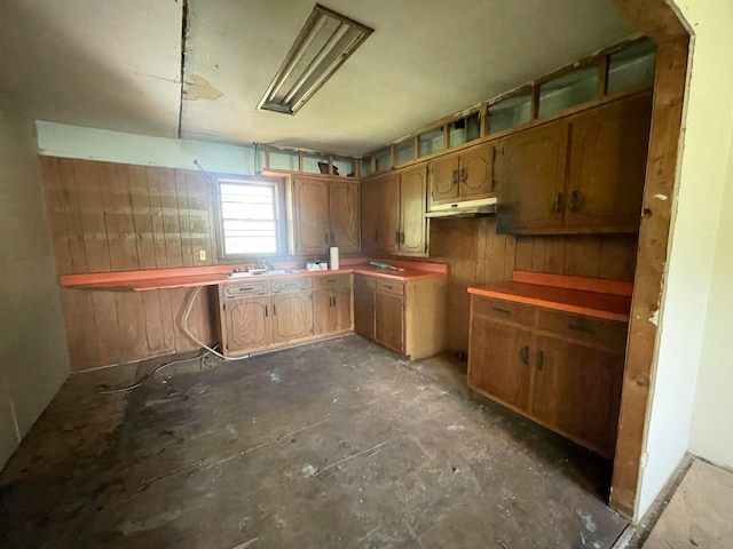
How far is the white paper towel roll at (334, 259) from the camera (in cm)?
405.5
